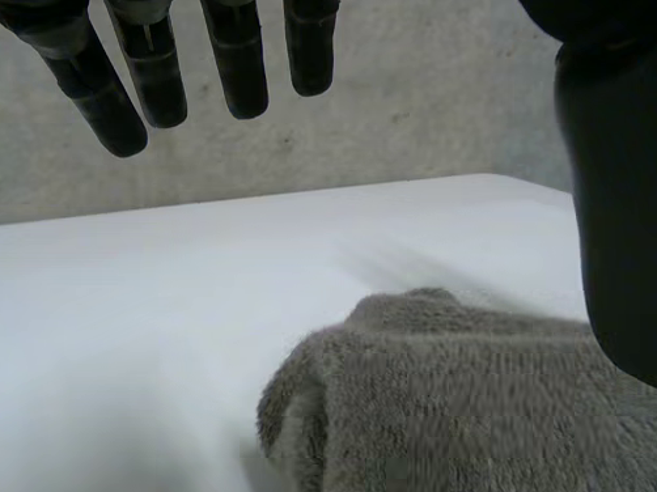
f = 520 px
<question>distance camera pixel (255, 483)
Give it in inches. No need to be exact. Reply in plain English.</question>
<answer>Looks like 9 inches.</answer>
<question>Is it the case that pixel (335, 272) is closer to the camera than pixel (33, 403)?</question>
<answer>no</answer>
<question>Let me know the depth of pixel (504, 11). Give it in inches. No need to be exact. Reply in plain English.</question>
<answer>Maybe 35 inches.</answer>
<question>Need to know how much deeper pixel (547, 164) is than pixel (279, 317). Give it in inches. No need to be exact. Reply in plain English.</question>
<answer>26 inches.</answer>
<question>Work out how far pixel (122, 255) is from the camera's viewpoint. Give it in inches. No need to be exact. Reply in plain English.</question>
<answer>I'd estimate 20 inches.</answer>
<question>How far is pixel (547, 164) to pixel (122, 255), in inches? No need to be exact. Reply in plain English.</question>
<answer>Roughly 35 inches in a straight line.</answer>
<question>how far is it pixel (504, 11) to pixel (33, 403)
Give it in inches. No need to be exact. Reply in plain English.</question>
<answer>I'd say 35 inches.</answer>
